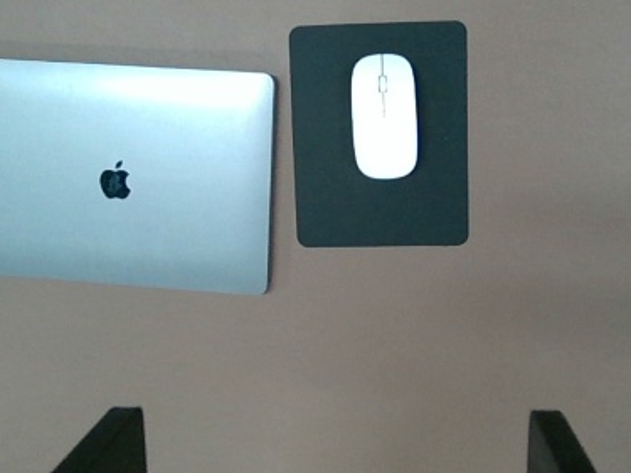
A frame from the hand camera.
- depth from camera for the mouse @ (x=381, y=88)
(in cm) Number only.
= 58.4
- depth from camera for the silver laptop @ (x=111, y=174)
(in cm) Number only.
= 62.3
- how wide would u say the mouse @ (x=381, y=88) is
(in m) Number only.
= 0.058
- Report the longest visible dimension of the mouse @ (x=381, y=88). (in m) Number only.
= 0.112
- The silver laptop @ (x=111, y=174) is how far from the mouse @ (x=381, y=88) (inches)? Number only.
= 10.7
